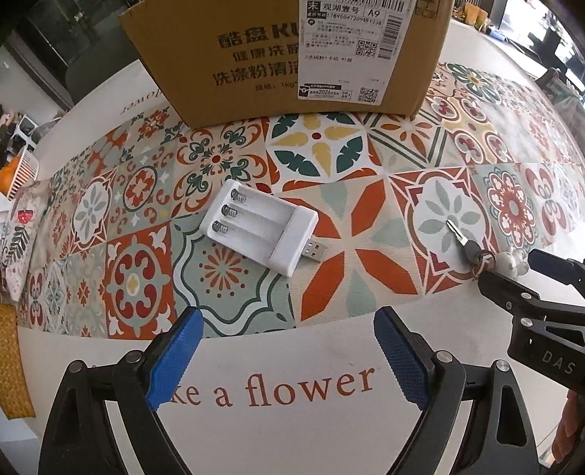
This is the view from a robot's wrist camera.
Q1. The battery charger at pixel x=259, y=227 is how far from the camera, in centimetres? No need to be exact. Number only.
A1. 17

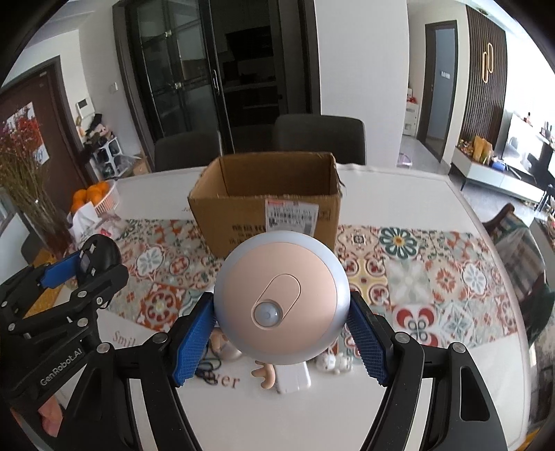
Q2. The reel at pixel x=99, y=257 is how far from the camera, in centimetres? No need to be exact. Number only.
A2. 12

